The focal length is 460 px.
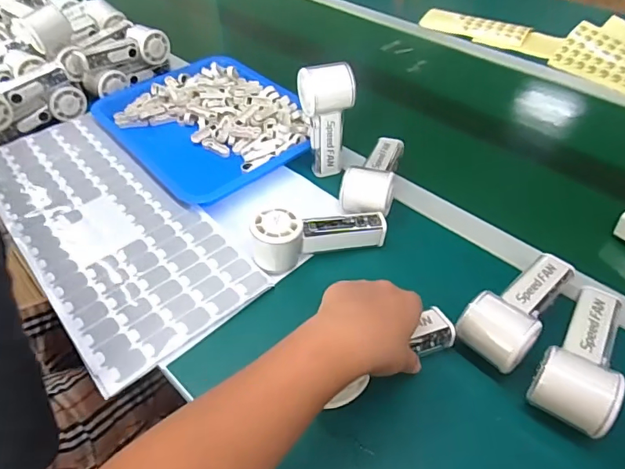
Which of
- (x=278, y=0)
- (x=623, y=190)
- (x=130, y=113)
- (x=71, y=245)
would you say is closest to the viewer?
(x=71, y=245)

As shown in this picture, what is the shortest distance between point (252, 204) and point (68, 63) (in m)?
0.413

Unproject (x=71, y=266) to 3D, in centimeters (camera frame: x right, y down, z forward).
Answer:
(-27.3, 3.6, 52.0)

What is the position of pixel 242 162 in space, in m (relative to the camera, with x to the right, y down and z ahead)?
(-0.098, -0.100, 0.644)

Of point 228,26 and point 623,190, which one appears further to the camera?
point 228,26

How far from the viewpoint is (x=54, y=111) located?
71.1 cm

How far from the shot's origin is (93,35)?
30.84 inches

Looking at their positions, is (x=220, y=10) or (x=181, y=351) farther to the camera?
(x=220, y=10)

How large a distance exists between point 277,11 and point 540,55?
0.677m

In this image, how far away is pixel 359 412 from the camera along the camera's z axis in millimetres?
419

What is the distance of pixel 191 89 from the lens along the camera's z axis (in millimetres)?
741

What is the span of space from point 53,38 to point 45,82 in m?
0.074

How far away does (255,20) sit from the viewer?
4.110 feet

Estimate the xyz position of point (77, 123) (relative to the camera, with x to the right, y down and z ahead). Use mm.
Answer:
(-366, -173, 716)

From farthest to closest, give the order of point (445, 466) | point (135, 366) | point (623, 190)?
point (623, 190) → point (135, 366) → point (445, 466)

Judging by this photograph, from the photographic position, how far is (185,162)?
65.4cm

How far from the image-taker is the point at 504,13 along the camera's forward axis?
0.971 meters

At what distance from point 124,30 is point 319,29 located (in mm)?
539

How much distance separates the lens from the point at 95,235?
555 millimetres

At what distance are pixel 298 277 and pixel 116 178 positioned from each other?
0.298 metres

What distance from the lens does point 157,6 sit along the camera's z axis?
132.4cm

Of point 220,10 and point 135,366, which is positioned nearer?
point 135,366

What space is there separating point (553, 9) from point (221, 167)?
2.449 feet
